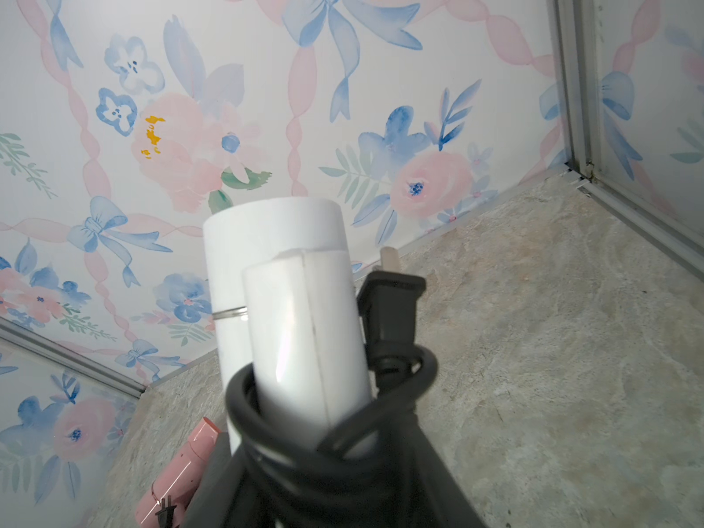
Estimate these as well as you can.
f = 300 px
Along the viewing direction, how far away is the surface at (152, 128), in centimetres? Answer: Approximately 43.8 cm
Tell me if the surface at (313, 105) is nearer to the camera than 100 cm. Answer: Yes
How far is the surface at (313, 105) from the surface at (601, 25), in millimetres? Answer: Approximately 359 mm
